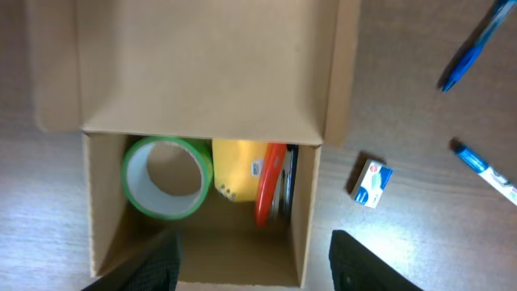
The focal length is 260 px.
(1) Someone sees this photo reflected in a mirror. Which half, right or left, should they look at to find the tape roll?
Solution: right
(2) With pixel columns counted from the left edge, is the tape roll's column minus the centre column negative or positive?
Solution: negative
